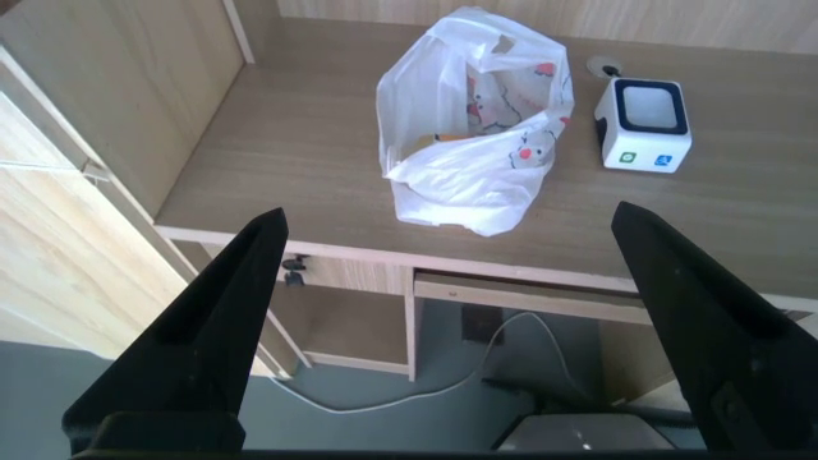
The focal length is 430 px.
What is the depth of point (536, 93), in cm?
61.8
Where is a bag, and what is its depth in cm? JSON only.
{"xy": [476, 90], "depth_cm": 61.3}
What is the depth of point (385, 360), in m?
0.999
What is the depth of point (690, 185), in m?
0.540
